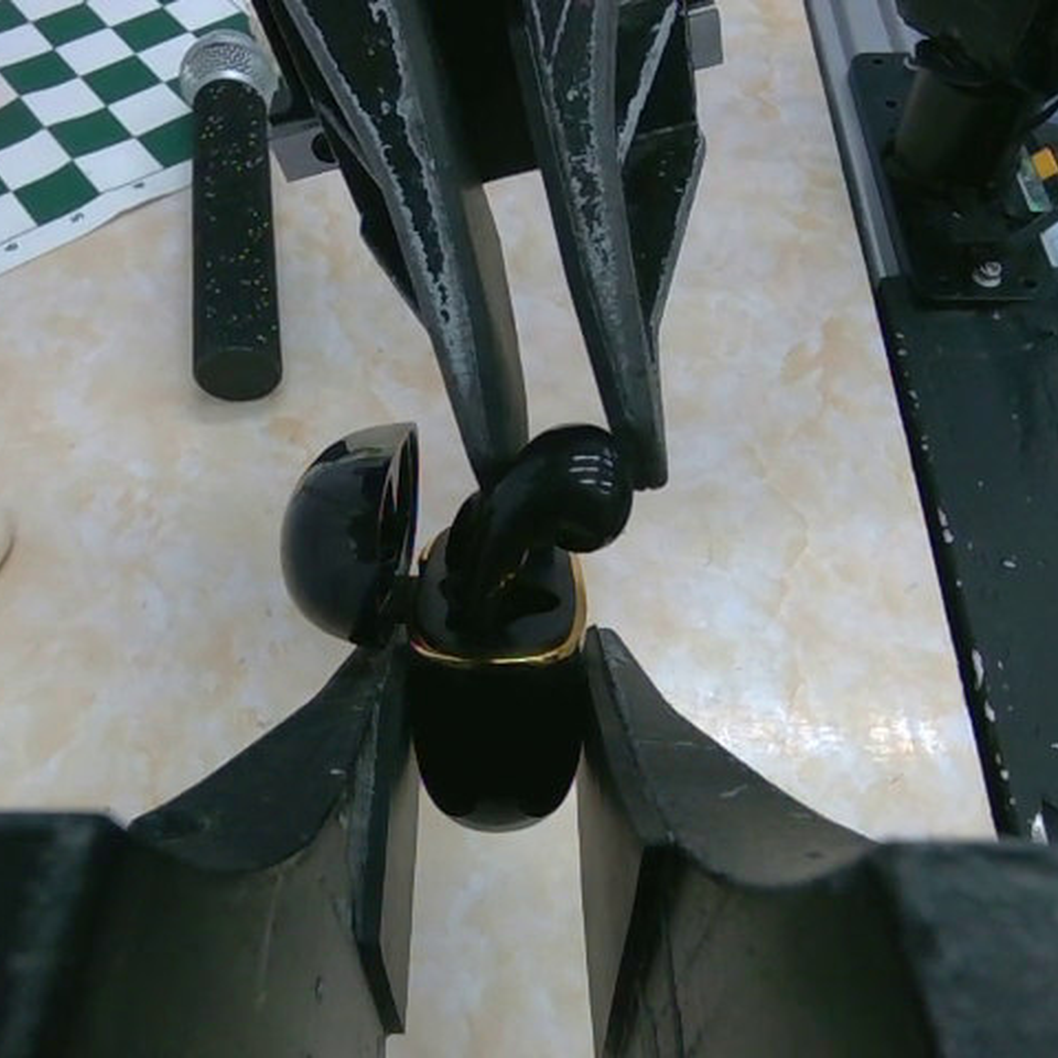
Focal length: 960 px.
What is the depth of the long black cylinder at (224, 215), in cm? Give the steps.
Physical size: about 3.8 cm
Edge pixels: (193, 217), (272, 213)
Apparent size = sqrt((272 - 193)^2 + (217 - 213)^2) = 79 px
Depth = focal length * physical size / apparent size = 960 * 3.8 / 79 = 46.2 cm
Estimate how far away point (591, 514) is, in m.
0.104
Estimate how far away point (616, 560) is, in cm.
39.2
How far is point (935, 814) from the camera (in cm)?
33.6
